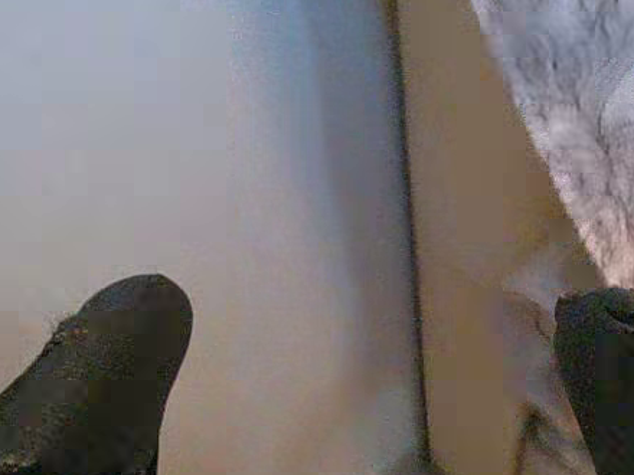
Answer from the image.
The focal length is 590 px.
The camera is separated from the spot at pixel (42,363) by 2.8 inches.
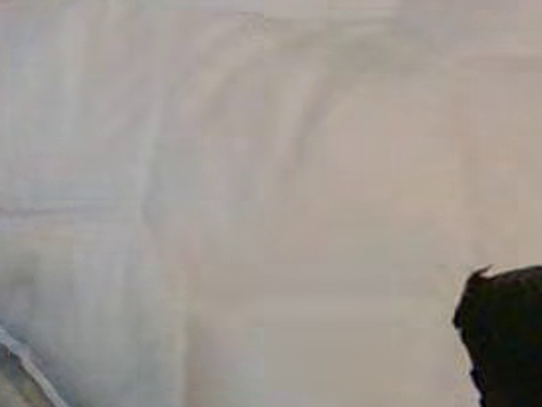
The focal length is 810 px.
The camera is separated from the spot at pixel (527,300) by 3.8 inches.
